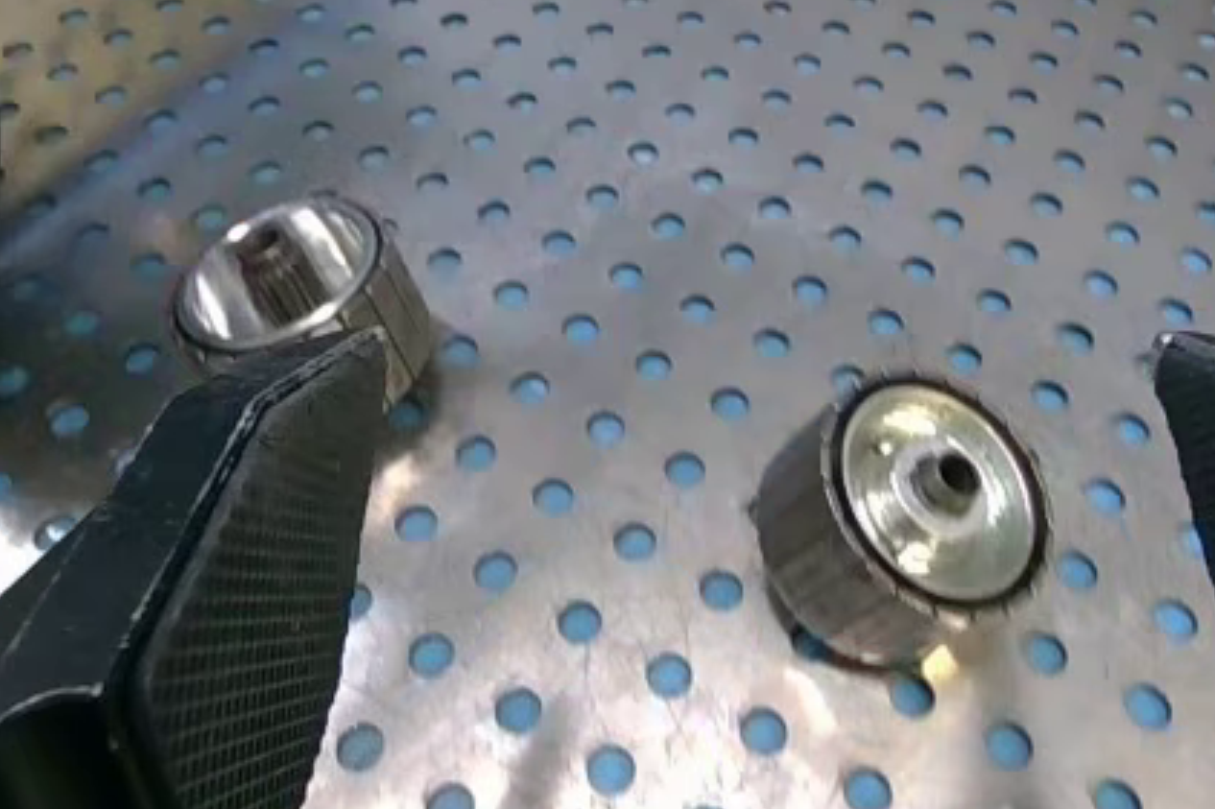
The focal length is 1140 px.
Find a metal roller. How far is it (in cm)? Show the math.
Location: (899, 511)
Endpoints: (778, 593), (1016, 446)
Span in pixels = sqrt((1016 - 778)^2 + (593 - 446)^2) = 280 px
Physical span: about 4.0 cm
Depth = focal length * physical span / span in pixels = 1140 * 4.0 / 280 = 16.3 cm
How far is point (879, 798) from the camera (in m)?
0.15
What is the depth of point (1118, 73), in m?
0.25
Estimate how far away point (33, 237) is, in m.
0.22
